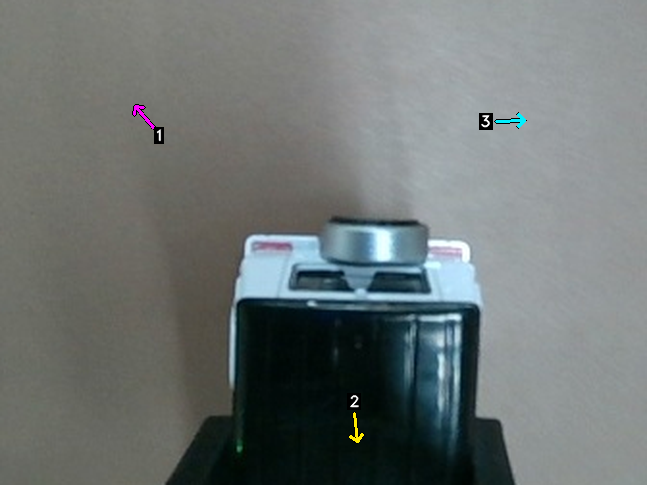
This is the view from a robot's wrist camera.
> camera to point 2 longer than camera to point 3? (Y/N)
N
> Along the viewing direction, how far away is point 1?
I'd estimate 19.9 cm.
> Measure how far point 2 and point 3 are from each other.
10.6 cm or so.
